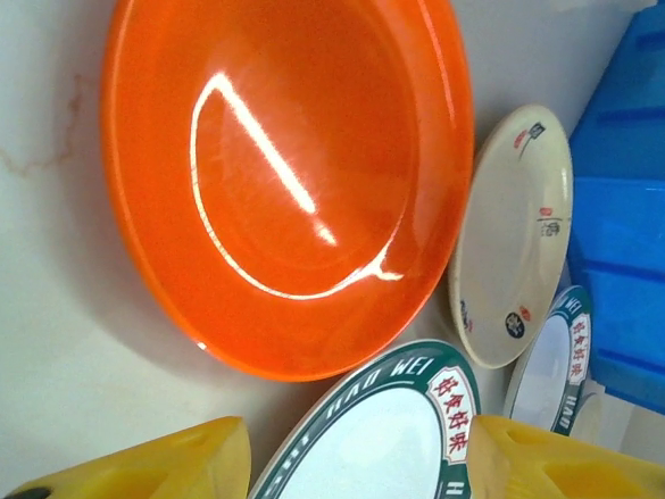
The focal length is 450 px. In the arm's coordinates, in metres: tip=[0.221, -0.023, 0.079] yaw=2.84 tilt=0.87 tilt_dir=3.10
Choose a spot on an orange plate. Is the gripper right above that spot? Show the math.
Orange plate: pixel (288, 171)
Going straight down, the gripper lands at: (229, 371)
Error right in the picture: about 0.036 m
Error up in the picture: about 0.054 m
Picture right, in the arm's axes = (cos(yaw), sin(yaw)) = (cos(2.84), sin(2.84)) = (-0.955, 0.297)
Picture up, in the arm's axes = (-sin(yaw), cos(yaw)) = (-0.297, -0.955)
Move = error right * picture right + error up * picture up = 0.036 * (-0.955, 0.297) + 0.054 * (-0.297, -0.955) = (-0.050, -0.041) m
Target = tip + move = (0.221, -0.023) + (-0.050, -0.041) = (0.171, -0.064) m
Distance to move = sqrt((-0.050)^2 + (-0.041)^2) = 0.065 m
Lined up (within 0.02 m)? 0.065 >= 0.02, so no
